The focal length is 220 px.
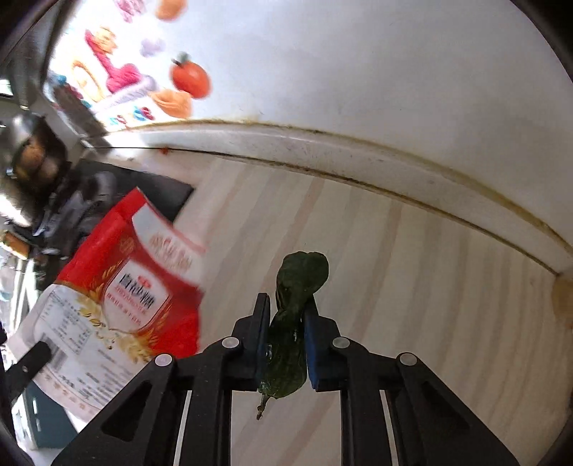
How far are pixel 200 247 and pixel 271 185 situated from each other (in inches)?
3.80

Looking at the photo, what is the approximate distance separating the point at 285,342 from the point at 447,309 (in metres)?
0.143

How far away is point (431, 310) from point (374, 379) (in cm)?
13.0

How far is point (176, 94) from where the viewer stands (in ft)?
0.637

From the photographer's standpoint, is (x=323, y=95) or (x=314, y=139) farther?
(x=314, y=139)

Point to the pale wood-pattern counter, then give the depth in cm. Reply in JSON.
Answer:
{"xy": [430, 323], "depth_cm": 14.5}

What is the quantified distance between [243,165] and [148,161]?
20.0 cm

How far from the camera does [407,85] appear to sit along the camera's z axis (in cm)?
10.1

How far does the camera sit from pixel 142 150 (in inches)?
13.06

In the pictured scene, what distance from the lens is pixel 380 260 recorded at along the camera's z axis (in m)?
0.175

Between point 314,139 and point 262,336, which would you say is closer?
point 262,336

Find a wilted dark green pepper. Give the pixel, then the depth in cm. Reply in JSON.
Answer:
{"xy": [297, 287], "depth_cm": 10.8}

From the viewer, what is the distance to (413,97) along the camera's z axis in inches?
4.19

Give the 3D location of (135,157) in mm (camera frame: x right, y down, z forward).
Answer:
(-286, -164, 331)

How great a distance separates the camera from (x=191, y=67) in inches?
5.94

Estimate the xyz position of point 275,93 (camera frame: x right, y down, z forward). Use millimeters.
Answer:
(-8, -127, 157)

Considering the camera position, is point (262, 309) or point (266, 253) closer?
point (262, 309)

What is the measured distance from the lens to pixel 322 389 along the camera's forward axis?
64 mm

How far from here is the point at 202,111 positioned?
0.211 metres
